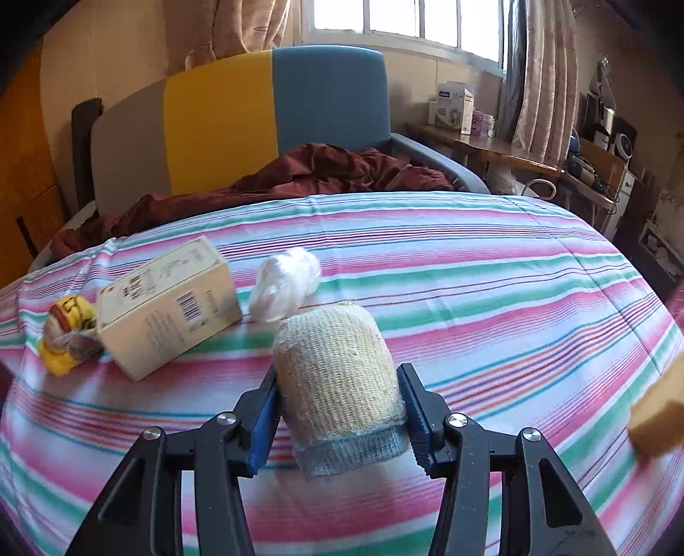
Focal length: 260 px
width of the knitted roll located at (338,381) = 0.05 m.
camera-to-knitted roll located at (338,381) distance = 0.09 m.
